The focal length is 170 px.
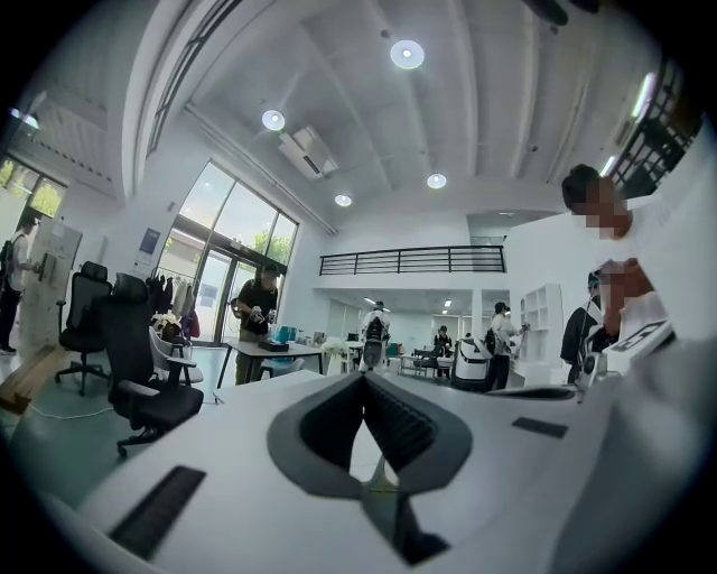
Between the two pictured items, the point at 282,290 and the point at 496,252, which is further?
the point at 282,290

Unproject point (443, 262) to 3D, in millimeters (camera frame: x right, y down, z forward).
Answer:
(2292, -688, 4306)

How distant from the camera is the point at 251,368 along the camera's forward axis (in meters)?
1.33

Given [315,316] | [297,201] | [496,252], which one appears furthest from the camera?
[315,316]

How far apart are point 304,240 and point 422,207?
13.186ft

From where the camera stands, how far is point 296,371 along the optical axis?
3.835 ft

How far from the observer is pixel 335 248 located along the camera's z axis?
237.71 inches

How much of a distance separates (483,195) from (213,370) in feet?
26.40

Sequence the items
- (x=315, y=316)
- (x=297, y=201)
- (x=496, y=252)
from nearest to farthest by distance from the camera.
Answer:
(x=496, y=252) → (x=297, y=201) → (x=315, y=316)

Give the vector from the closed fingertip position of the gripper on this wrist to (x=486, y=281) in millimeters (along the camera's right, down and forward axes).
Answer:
(3172, -208, 3522)

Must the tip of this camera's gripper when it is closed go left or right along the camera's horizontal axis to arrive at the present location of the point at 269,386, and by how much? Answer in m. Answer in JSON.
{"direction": "left", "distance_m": 0.488}

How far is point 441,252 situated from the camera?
436.0 cm

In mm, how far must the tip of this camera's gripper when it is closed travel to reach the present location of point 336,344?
832

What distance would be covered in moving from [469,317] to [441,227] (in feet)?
13.41

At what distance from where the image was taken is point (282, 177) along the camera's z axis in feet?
13.61

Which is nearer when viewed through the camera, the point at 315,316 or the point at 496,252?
the point at 496,252

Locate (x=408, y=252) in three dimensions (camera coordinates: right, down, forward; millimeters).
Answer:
(1442, -1031, 4767)

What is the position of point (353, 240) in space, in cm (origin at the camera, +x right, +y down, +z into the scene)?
(-18.6, -166.6, 577.5)

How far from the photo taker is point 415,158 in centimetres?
400.8

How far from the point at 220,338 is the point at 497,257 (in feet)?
24.33

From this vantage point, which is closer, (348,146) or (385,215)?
(348,146)

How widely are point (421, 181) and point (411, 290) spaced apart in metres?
3.53

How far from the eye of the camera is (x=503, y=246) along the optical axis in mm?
3641

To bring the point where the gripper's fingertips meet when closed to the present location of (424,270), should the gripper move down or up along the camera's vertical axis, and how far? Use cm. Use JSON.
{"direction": "up", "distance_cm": 53.4}

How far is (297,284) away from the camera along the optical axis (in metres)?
5.21

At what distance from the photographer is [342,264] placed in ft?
18.80

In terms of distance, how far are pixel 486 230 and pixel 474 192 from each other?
1.27 m
